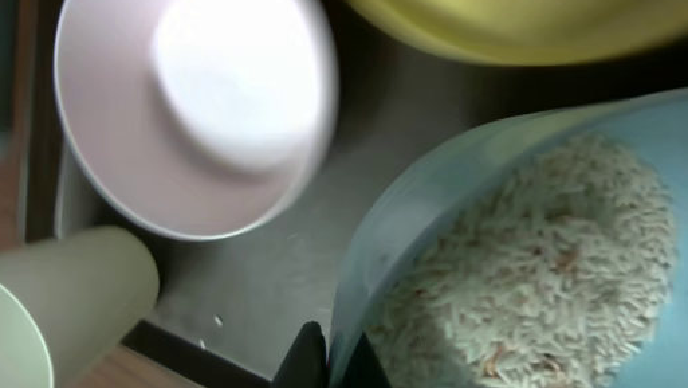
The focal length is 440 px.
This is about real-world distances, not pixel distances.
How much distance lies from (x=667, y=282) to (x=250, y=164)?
0.17 metres

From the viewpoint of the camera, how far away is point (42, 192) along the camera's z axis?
24.6 cm

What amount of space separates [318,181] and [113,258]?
4.51 inches

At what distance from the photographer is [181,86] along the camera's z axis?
21.4 centimetres

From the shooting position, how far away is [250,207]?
0.19 m

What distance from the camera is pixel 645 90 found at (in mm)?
170

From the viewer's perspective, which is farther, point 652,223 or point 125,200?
point 125,200

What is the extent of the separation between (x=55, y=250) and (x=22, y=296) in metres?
0.04

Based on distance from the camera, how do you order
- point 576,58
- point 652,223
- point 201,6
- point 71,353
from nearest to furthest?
point 652,223 < point 576,58 < point 71,353 < point 201,6

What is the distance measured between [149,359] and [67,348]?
0.09 m

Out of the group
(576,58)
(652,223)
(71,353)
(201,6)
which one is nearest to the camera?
(652,223)

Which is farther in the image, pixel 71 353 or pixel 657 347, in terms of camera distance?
pixel 71 353

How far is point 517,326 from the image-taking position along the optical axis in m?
0.13

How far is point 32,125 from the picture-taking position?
23.4 centimetres

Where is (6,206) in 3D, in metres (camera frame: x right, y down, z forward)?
(-0.216, 0.008, 0.267)

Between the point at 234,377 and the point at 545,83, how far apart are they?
22.3cm

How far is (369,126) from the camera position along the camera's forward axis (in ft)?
0.65

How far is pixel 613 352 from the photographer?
132mm

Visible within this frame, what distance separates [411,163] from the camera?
19.9cm

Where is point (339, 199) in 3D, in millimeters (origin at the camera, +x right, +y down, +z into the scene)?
(-2, 3, 211)

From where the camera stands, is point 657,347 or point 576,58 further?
point 576,58

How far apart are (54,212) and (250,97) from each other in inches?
5.89

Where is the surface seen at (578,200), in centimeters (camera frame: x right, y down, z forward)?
(6.4, 0.2, 12.2)
